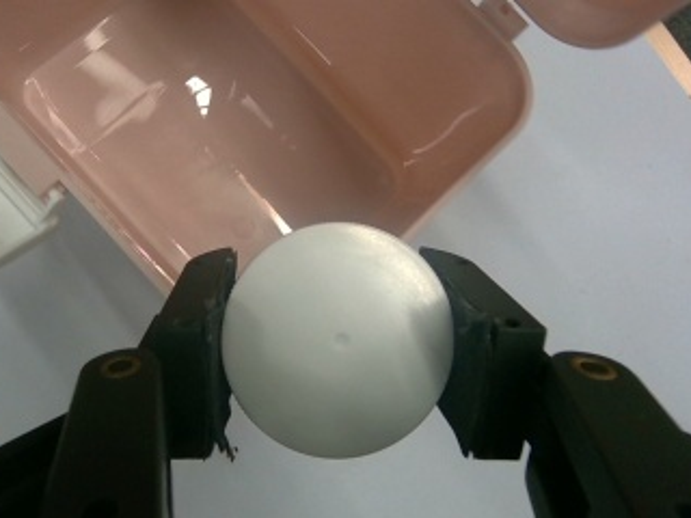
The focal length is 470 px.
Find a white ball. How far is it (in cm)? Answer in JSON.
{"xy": [340, 318], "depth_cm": 8.2}
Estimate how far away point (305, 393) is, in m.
0.081
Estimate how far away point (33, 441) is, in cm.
6.4
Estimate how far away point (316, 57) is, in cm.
28.9
